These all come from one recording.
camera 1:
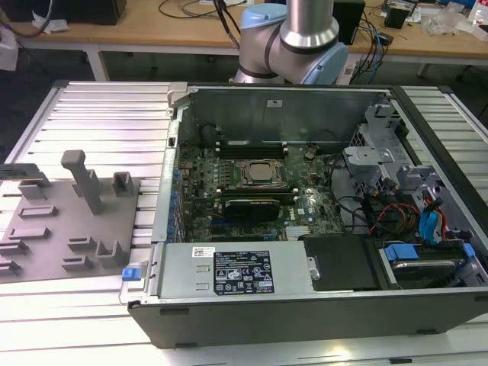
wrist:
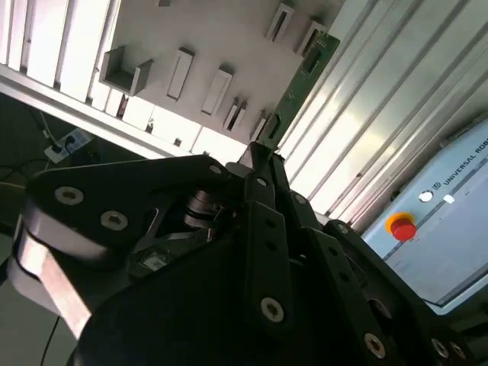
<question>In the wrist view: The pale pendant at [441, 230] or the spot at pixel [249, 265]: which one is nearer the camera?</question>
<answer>spot at pixel [249, 265]</answer>
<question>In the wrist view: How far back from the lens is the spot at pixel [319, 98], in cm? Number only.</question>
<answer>35.7</answer>
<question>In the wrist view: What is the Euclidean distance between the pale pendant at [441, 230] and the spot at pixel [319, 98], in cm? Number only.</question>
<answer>25.0</answer>
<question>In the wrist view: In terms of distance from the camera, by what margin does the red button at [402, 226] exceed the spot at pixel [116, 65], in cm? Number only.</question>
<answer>5.4</answer>
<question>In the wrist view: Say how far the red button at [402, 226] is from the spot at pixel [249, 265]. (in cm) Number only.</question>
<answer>36.9</answer>
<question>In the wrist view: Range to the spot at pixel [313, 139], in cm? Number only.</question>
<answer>38.5</answer>
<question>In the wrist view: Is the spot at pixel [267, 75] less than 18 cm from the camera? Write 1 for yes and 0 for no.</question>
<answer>0</answer>
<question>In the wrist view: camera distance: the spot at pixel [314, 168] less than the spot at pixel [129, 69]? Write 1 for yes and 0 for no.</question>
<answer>0</answer>
